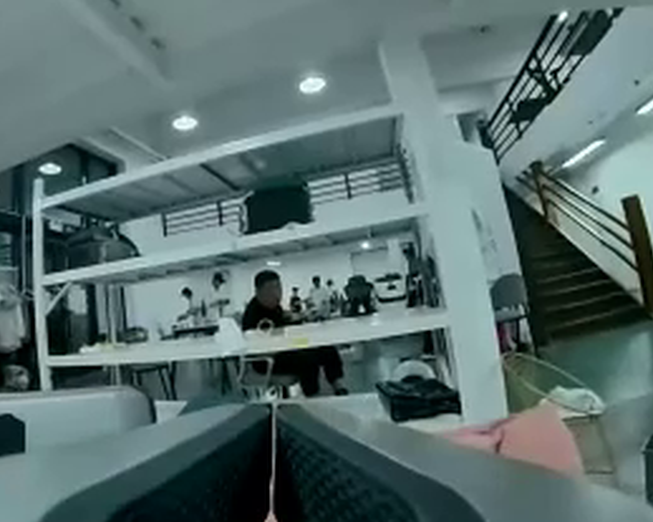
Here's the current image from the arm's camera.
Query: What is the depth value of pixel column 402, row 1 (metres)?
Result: Roughly 2.07 m from the viewpoint.
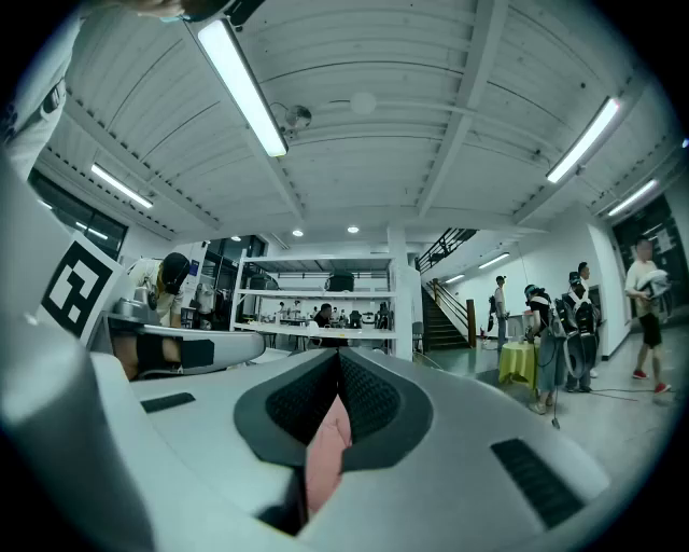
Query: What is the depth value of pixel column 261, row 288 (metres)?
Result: Roughly 2.01 m from the viewpoint.
